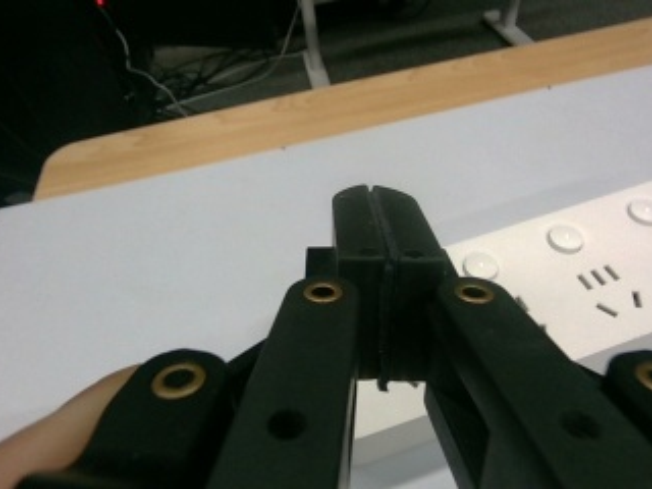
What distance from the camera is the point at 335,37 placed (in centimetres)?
180.0

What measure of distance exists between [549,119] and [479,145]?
2.20 inches

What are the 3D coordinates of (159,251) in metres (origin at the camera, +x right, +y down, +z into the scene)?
(-0.098, 0.004, 0.262)

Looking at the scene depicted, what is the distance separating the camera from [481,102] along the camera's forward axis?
317mm

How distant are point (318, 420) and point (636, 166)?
11.28 inches

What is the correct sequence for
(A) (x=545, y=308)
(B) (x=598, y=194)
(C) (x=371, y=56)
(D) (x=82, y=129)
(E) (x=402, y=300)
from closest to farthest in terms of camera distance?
1. (E) (x=402, y=300)
2. (A) (x=545, y=308)
3. (B) (x=598, y=194)
4. (D) (x=82, y=129)
5. (C) (x=371, y=56)

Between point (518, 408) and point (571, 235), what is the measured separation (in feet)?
0.544

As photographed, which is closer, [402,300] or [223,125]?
[402,300]

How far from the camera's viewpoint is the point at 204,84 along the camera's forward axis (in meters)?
1.774

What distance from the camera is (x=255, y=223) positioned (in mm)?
268

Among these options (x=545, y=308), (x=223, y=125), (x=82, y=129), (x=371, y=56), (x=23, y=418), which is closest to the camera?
(x=545, y=308)

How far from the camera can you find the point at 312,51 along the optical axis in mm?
1650

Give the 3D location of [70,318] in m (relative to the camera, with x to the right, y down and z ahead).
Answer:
(-0.136, 0.040, 0.238)

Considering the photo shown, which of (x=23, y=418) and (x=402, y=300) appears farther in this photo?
(x=23, y=418)

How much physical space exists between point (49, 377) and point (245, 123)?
238 mm

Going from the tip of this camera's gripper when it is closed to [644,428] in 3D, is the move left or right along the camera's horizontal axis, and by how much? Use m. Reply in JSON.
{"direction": "right", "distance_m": 0.027}

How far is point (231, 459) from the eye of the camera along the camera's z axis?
0.159ft

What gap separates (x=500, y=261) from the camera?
0.190 meters

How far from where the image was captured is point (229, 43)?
1.782 meters

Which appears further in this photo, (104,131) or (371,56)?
(371,56)

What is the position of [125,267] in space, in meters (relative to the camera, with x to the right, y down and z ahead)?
(-0.116, 0.014, 0.257)

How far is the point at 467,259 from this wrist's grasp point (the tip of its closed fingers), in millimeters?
94

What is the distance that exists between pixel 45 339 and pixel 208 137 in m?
0.198

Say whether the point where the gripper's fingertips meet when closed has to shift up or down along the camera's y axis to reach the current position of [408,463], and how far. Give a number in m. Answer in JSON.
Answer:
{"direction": "down", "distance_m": 0.079}

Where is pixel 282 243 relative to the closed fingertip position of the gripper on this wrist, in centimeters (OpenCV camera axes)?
(-3.8, -0.7, 14.3)

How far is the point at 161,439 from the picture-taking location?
0.053 m

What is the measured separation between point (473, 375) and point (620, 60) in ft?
1.357
